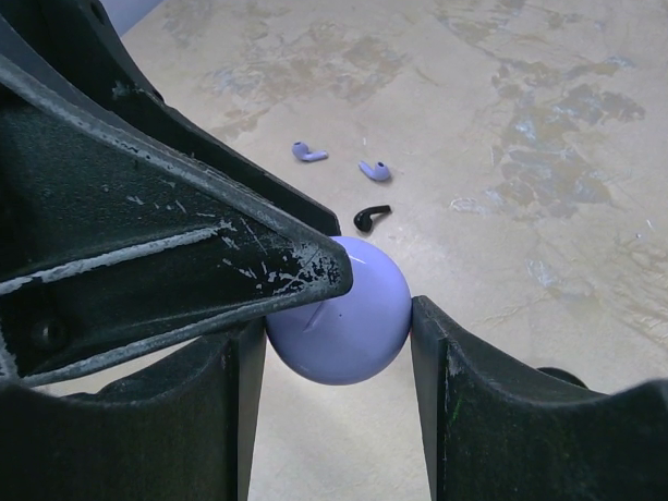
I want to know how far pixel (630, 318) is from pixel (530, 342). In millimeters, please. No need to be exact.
Around 65 mm.
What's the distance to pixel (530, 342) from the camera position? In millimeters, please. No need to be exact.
The depth is 283 mm.
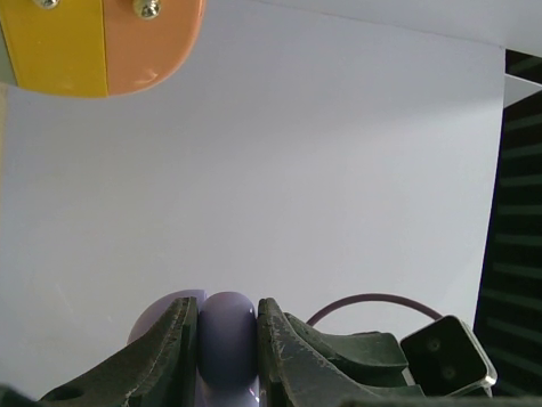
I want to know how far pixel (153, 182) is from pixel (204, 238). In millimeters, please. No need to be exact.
Around 127 mm.
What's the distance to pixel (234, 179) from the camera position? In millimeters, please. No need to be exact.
The depth is 779 mm.
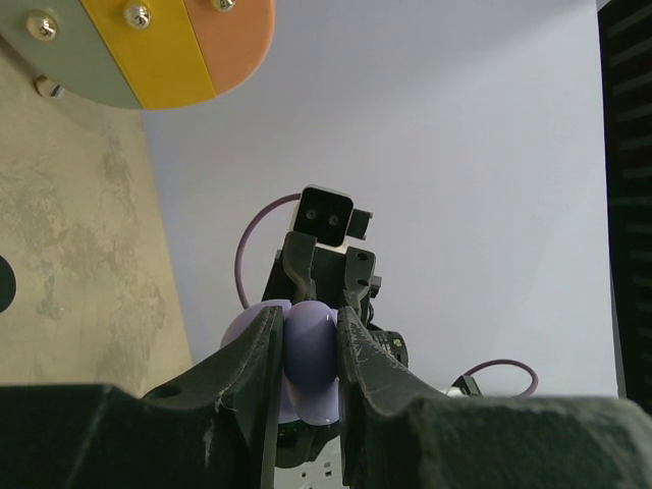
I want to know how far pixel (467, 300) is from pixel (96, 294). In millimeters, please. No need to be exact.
Around 683 mm.
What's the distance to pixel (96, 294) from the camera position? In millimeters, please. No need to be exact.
The depth is 443 mm.
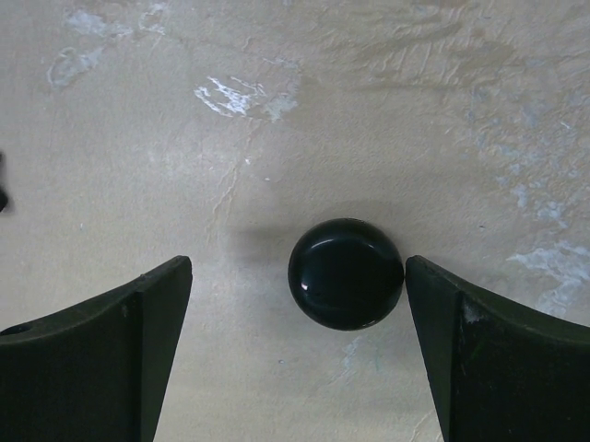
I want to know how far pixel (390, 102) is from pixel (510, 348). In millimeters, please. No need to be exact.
Around 104 mm.
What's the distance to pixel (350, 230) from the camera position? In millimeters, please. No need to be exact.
The depth is 147 mm.
